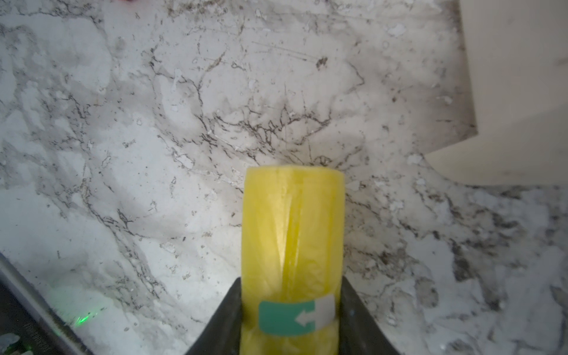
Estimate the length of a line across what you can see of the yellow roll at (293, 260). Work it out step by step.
Physical span: about 4.0 cm
Edges: (241, 260), (342, 261)
Span in the image = sqrt((342 - 241)^2 + (261 - 260)^2) = 101 px
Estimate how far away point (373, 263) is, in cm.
10.9
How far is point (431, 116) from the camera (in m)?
0.105
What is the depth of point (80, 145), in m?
0.168
